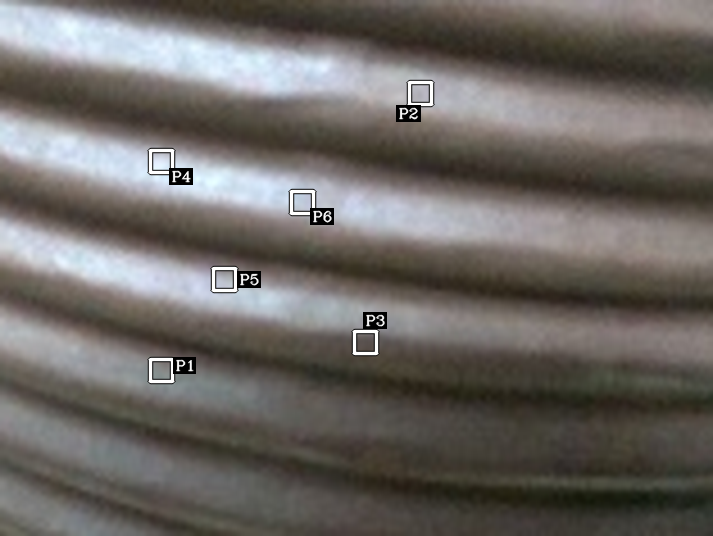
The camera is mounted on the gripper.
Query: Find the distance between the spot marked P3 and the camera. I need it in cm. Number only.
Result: 4.5
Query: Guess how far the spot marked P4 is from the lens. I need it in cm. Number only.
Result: 4.4
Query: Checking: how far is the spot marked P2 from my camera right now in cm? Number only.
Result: 4.4
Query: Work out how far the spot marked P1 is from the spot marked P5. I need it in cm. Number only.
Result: 0.5
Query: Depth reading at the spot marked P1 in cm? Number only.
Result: 4.6
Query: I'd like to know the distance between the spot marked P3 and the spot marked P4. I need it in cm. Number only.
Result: 1.2
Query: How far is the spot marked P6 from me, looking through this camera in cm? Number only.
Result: 4.4
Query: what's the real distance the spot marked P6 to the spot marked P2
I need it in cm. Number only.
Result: 0.7
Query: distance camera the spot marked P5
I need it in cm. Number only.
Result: 4.5
